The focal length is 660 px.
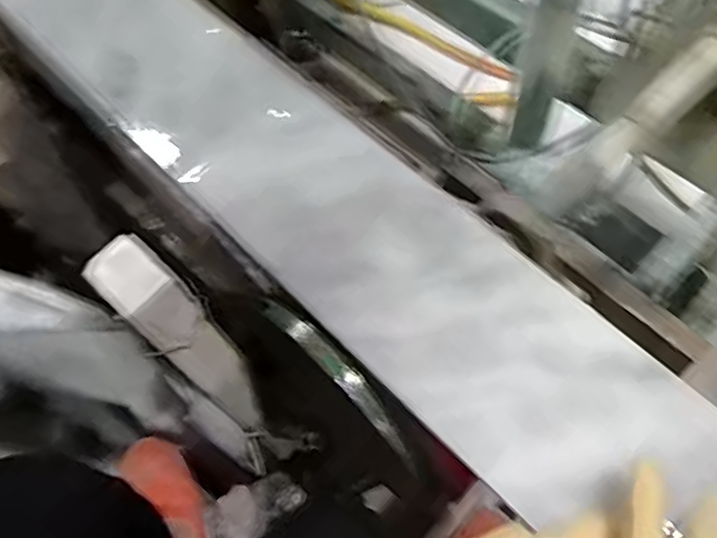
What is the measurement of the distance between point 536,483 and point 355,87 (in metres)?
1.344

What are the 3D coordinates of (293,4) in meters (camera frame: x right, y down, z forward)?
(-0.148, -0.607, 1.512)

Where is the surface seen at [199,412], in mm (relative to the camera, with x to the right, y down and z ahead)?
(-160, 145, 680)

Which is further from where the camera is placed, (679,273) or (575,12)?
(679,273)

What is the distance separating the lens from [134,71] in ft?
2.134

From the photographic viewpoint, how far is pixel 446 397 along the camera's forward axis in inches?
18.52

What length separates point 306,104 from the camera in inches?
24.09

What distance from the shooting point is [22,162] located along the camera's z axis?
77.0cm

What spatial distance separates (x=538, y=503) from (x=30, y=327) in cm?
47.5

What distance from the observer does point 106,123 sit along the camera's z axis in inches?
24.65

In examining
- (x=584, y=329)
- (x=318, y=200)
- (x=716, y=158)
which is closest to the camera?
(x=584, y=329)

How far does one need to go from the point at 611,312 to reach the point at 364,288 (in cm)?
45.8

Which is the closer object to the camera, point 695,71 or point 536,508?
point 536,508

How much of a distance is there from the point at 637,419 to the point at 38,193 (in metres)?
0.714

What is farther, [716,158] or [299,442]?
[716,158]

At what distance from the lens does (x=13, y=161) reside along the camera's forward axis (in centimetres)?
76.9

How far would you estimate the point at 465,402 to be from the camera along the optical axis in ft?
1.538

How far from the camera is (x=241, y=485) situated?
32.70 inches

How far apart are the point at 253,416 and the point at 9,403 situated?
2.292 ft

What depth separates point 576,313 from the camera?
1.630ft

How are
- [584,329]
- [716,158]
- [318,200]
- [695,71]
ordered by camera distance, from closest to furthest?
1. [584,329]
2. [318,200]
3. [695,71]
4. [716,158]

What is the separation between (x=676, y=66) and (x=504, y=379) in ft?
1.748

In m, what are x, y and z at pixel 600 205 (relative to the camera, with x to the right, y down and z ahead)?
(0.415, -0.108, 1.117)
